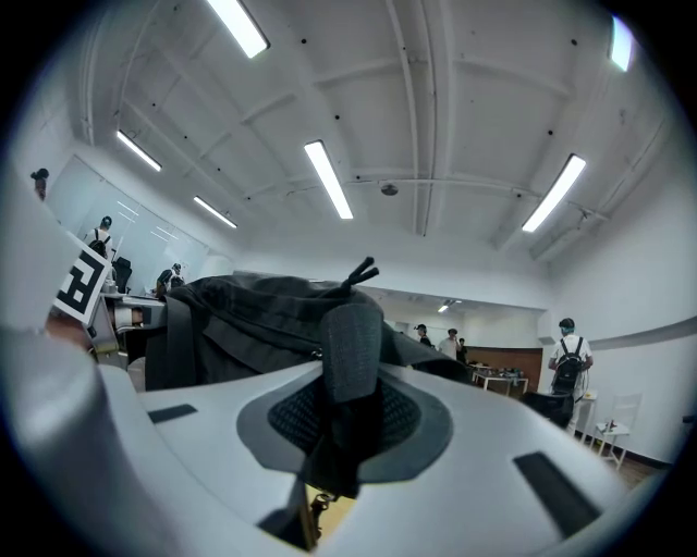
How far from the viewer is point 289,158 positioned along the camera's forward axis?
96.55 inches

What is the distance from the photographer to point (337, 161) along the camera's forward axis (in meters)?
2.365

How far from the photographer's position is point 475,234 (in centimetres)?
294.4

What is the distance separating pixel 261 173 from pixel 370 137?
94.82 inches

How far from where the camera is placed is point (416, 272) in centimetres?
312.5

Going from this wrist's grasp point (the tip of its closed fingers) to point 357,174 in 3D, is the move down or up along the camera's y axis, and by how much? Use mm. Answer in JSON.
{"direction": "up", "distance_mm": 1877}

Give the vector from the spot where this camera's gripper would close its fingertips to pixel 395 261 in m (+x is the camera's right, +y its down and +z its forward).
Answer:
(0.920, -0.440, 3.210)

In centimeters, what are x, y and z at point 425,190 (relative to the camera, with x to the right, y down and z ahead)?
(121.9, -148.8, 239.4)

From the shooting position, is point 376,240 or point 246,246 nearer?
point 376,240

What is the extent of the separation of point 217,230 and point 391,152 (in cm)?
484.4

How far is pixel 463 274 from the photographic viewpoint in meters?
2.851

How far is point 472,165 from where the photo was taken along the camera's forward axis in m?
1.713

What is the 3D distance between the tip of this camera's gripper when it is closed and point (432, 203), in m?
3.026

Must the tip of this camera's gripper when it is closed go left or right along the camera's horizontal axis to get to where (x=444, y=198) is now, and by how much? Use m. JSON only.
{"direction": "right", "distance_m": 1.565}

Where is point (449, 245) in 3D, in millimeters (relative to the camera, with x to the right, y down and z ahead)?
(2046, -737, 3113)

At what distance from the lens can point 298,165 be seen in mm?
2602

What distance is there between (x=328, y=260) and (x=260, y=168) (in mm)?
2494

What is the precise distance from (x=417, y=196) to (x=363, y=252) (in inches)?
63.27

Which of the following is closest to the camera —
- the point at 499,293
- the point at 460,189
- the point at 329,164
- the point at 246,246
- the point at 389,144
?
the point at 329,164

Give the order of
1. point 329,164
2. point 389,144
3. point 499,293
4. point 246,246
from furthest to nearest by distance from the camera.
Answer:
point 246,246, point 499,293, point 389,144, point 329,164

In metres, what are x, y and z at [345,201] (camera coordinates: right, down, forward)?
(-0.081, -1.062, 2.084)

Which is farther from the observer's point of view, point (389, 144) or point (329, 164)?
point (389, 144)

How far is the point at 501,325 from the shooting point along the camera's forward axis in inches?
154.76

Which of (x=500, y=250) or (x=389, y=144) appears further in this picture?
(x=500, y=250)

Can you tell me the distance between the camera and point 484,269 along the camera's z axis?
2.751 metres

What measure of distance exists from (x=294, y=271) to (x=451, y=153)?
3830mm

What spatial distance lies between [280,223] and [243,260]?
1680mm
